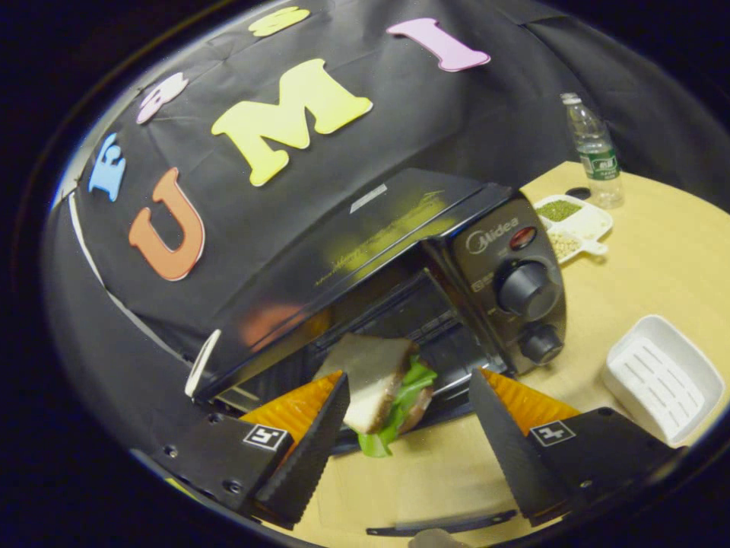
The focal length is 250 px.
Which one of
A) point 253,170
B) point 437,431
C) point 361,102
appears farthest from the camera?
point 253,170

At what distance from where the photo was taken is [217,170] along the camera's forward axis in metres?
0.507

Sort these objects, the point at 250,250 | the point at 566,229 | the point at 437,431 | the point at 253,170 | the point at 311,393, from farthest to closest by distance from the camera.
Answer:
the point at 250,250, the point at 253,170, the point at 566,229, the point at 437,431, the point at 311,393

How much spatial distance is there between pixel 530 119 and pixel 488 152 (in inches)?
8.06

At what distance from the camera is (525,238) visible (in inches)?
4.21

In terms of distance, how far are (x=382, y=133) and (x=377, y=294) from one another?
521 mm

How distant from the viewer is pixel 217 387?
172 mm

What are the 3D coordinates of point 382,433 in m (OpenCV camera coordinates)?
(0.010, 0.173, 0.188)

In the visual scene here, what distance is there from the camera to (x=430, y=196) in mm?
156

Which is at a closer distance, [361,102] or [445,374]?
[445,374]

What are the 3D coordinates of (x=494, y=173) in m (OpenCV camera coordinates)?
(0.318, -0.297, 0.510)

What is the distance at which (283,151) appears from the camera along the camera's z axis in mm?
501

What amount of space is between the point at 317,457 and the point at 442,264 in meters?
0.120

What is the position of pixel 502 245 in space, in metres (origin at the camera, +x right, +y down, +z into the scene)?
(0.068, -0.017, 0.109)

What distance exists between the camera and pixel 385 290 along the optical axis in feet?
0.408

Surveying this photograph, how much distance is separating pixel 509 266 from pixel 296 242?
0.556 metres

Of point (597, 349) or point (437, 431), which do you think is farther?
point (437, 431)

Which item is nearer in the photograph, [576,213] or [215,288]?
[576,213]

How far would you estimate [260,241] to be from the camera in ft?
1.978

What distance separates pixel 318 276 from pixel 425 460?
23.1cm

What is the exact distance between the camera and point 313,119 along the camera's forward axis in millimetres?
465

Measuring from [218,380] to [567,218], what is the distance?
1.643 ft

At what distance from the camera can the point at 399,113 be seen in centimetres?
45.2
